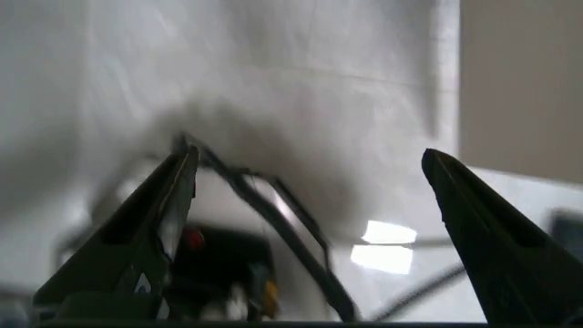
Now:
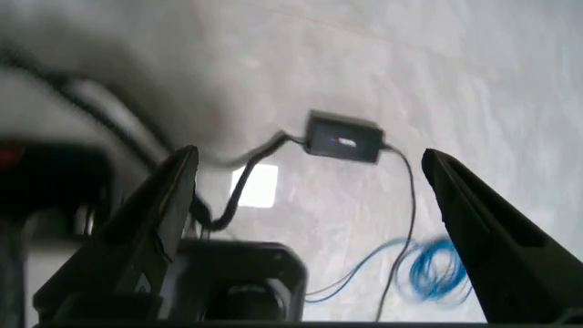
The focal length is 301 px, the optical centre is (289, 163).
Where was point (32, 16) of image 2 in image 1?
[295, 112]
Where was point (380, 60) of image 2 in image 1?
out of view
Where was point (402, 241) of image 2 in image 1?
out of view
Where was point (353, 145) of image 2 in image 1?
out of view
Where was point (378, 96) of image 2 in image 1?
out of view
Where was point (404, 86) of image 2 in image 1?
out of view
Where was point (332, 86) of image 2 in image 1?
out of view
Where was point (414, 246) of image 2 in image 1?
out of view
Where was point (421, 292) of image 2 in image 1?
out of view
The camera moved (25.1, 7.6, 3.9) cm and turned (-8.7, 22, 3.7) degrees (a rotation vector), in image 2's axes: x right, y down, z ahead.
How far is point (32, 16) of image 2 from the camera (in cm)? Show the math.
In image 1: (295, 112)
Lens distortion: small
Without the rotation = (295, 112) rotated by (8.7, -22, -3.7) degrees = (166, 61)
Disparity in x = 166 - 32 = 134 px
Pixels from centre = 166 - 289 = -123 px
Depth = (focal length × move right - pixels from centre × move ahead) / disparity = (301 × 25.1 - (-123) × 3.9) / 134 = (7555.1 - (-479.7)) / 134 = 8034.8 / 134 = 60.0 cm
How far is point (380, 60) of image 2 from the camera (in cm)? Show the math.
In image 1: out of view, so can't triangulate
Depth by eye ≈ 77.4 cm
